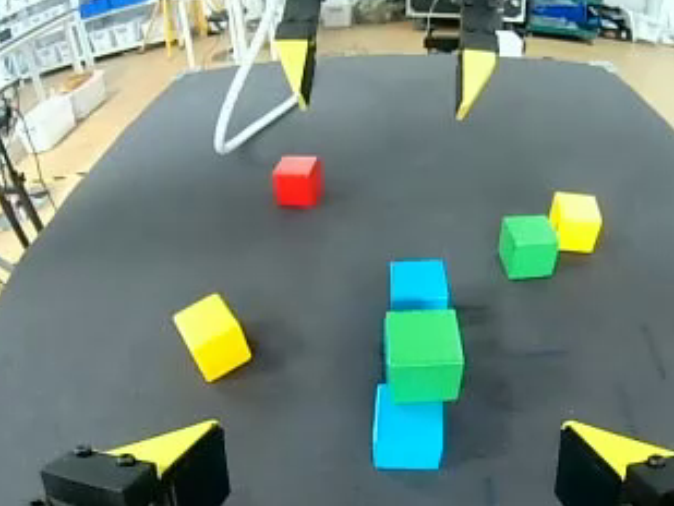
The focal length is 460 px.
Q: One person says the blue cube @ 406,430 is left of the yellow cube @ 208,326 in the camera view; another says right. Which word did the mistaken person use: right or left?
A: left
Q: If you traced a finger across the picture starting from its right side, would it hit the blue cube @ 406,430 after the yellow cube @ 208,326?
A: no
